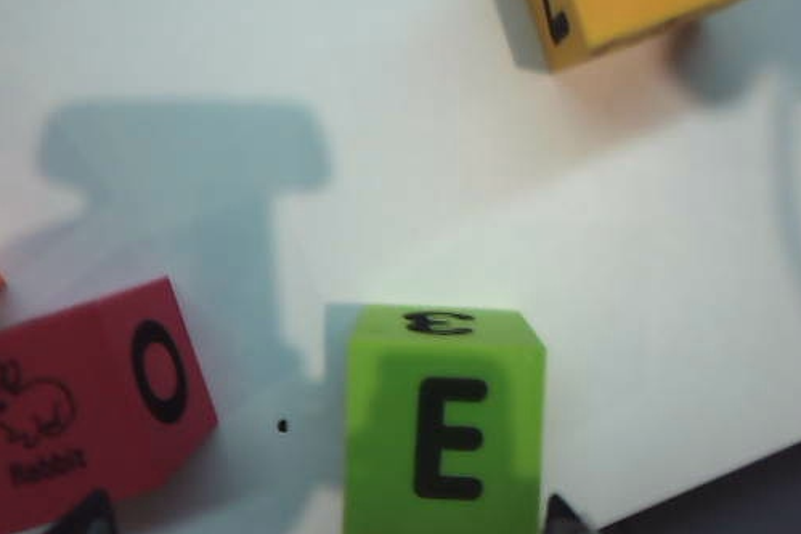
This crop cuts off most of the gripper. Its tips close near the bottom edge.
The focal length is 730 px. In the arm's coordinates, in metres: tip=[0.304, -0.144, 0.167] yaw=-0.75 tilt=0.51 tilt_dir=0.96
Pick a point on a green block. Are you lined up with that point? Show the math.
Green block: at (443, 380)
Going straight down, the gripper lands at: (383, 381)
Gap right in the image ~ 0.015 m
Gap up in the image ~ 0.000 m
Image right, in the arm's axes = (cos(yaw), sin(yaw)) = (cos(-0.75), sin(-0.75)) = (0.732, -0.682)
Image up, in the arm's axes = (-sin(yaw), cos(yaw)) = (0.682, 0.732)
Move = gap right * image right + gap up * image up = 0.015 * (0.732, -0.682) + 0.000 * (0.682, 0.732) = (0.011, -0.010) m
Target = tip + move = (0.304, -0.144) + (0.011, -0.010) = (0.315, -0.154) m
Distance to move = sqrt(0.011**2 + (-0.010)**2) = 0.015 m
Lined up (within 0.02 m)? 0.015 < 0.02, so yes
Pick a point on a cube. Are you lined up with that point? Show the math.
Cube: at (81, 400)
Going straight down, the gripper lands at: (383, 381)
Gap right in the image ~ -0.075 m
Gap up in the image ~ -0.007 m
Image right, in the arm's axes = (cos(yaw), sin(yaw)) = (cos(-0.75), sin(-0.75)) = (0.732, -0.682)
Image up, in the arm's axes = (-sin(yaw), cos(yaw)) = (0.682, 0.732)
Move = gap right * image right + gap up * image up = -0.075 * (0.732, -0.682) + (-0.007) * (0.682, 0.732) = (-0.060, 0.046) m
Target = tip + move = (0.304, -0.144) + (-0.060, 0.046) = (0.244, -0.098) m
Distance to move = sqrt((-0.060)**2 + 0.046**2) = 0.076 m
Lined up (within 0.02 m)? 0.076 >= 0.02, so no
